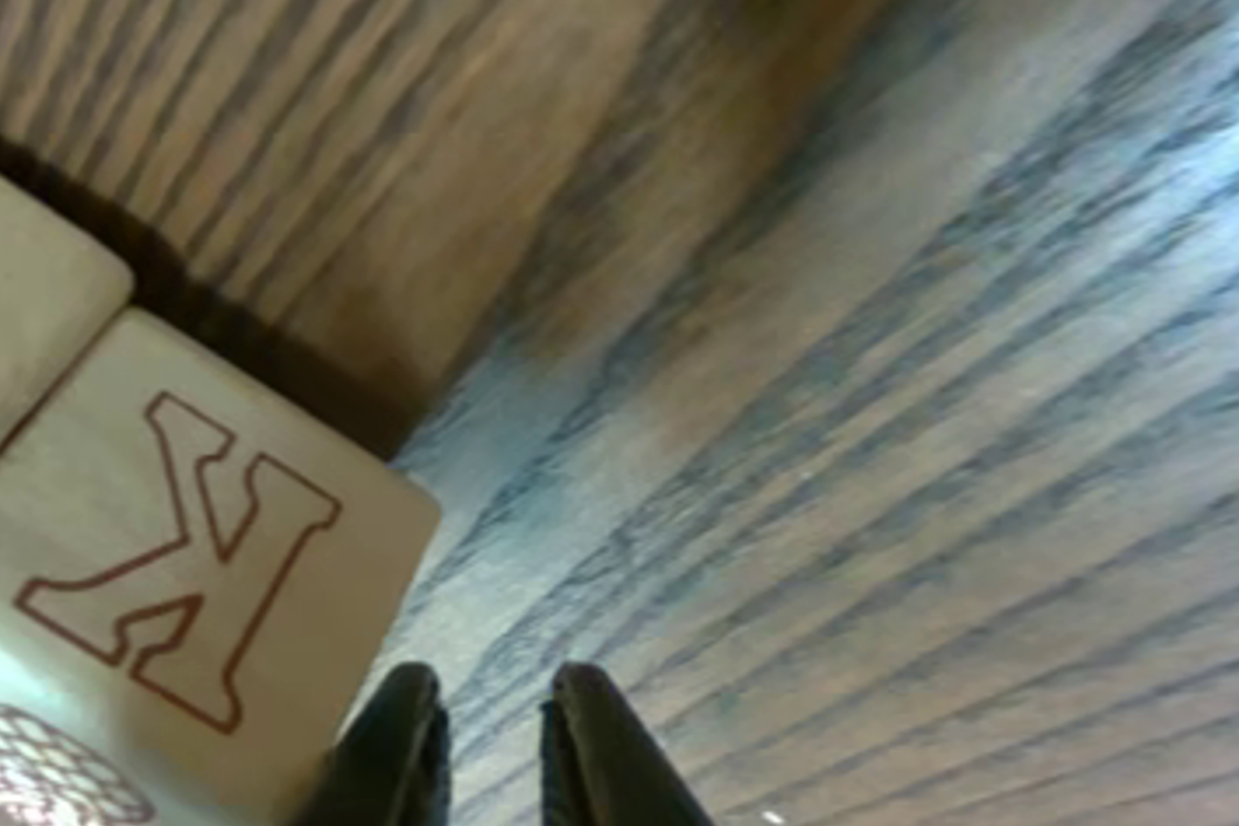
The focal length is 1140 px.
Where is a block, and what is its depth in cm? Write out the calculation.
Position in the image: (134, 614)
Endpoints: (15, 817), (283, 399)
Size in the image = √((283 - 15)² + (817 - 399)²) = 497 px
Physical size ≈ 3.7 cm
Depth = focal length · physical size / size in the image = 1140 · 3.7 / 497 = 8.5 cm
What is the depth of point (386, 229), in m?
0.09
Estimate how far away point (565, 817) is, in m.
0.08
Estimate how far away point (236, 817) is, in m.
0.08
